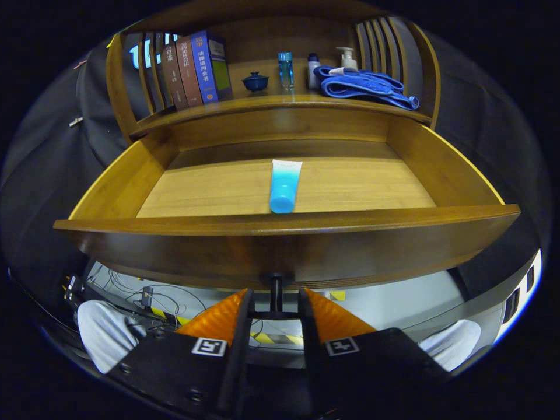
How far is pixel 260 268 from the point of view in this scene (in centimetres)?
13.0

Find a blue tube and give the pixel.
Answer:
[284,185]

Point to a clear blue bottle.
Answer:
[284, 70]

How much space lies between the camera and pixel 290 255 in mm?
117

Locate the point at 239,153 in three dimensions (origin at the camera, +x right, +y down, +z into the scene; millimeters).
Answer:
(-83, -134, 374)

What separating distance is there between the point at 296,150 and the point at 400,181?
21.3 cm

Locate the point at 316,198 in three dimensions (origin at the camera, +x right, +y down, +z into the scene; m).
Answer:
(0.052, -0.019, 0.269)

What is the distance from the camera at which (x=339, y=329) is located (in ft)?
0.246

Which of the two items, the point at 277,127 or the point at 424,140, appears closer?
the point at 424,140

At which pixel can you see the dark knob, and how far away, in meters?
[276, 291], 0.127 meters

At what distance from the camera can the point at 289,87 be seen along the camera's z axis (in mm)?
426

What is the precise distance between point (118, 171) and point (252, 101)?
0.263 m

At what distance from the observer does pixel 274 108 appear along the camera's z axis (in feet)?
0.881

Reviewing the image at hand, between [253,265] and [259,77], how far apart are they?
0.510m

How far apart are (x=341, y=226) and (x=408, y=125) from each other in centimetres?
35.8

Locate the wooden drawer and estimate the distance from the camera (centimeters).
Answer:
[284, 248], 11.0 centimeters

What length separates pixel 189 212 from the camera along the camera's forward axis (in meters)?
0.261

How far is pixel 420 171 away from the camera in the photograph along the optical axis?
279mm

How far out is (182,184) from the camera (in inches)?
12.32

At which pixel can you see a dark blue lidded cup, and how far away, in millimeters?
(255, 81), 388 millimeters

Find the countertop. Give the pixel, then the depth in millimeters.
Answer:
(273,104), 262 millimeters

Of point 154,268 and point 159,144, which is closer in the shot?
point 154,268

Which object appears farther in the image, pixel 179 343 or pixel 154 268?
pixel 154 268
